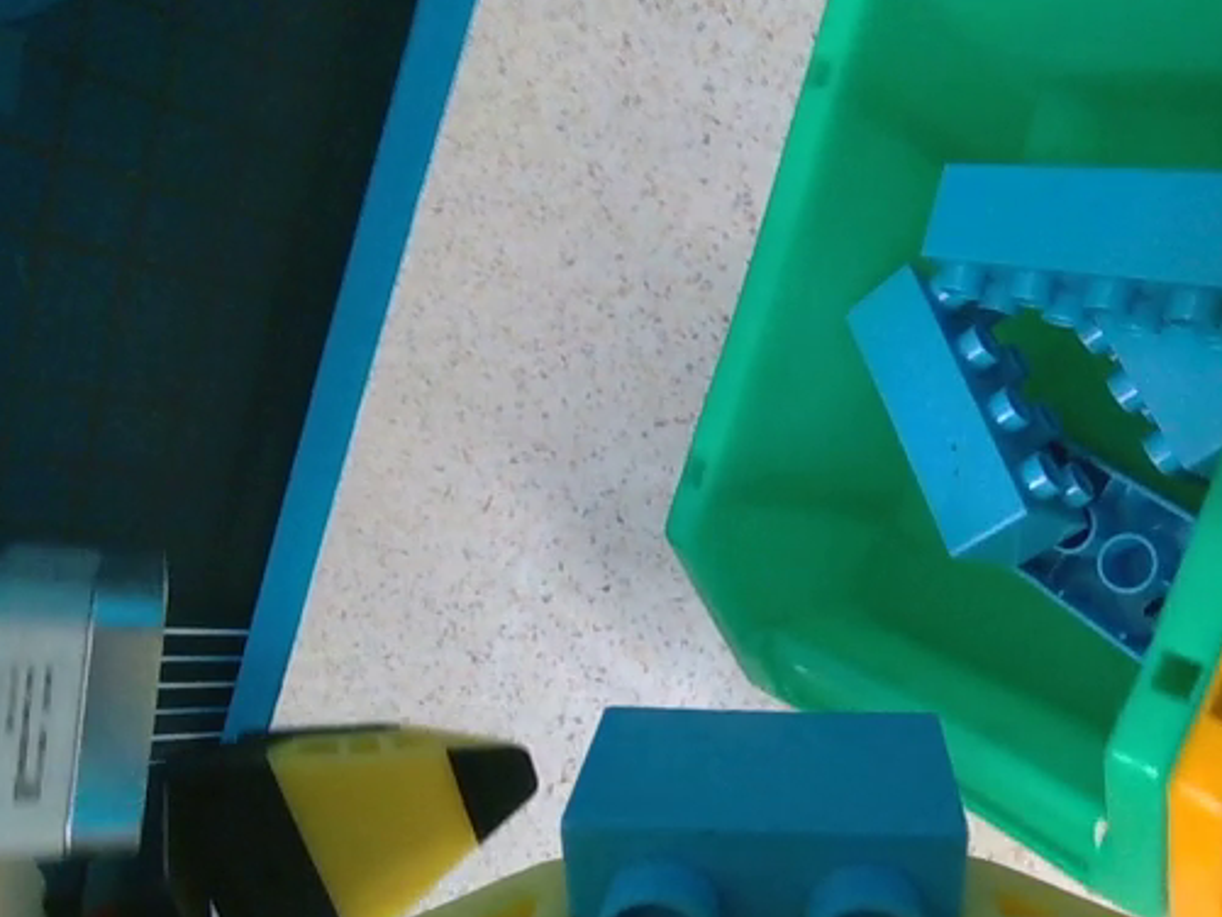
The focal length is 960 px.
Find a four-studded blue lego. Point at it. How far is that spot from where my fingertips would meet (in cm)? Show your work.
Where the fingertips would meet: at (769, 913), depth ≈ 9.3 cm
Four-studded blue lego: at (1111, 571), depth ≈ 20.8 cm
Forward = object depth − fingertip depth = 20.8 − 9.3 = 11.5 cm
Right of the fingertips ≈ 7.7 cm
Down from the fingertips ≈ -3.2 cm
Straight-line distance = √(forward² + right² + down²) = √(11.5² + 7.7² + (-3.2)²) = 14.2 cm
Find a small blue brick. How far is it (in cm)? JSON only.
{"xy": [769, 859], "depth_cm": 7.4}
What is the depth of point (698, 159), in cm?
33.6
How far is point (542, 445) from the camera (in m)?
0.384
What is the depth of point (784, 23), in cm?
31.4
